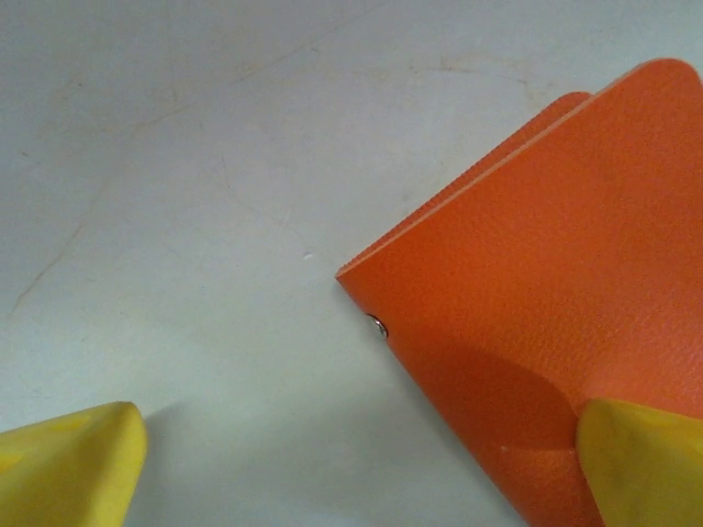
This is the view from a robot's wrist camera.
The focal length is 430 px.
The card holder located at [549, 286] lies at roughly 0.088 m from the camera.
In this image, the depth of point [211, 288] is roughly 0.102 m.
The depth of point [108, 438] is 0.083 m.
Between point [680, 458] and point [403, 287], the lens is nearest to point [680, 458].
Relative to the camera, point [293, 65] sits at a depth of 0.096 m.
In camera coordinates, point [332, 372] has a depth of 0.104 m.
Measured from the camera, point [248, 284] is 0.101 m away.
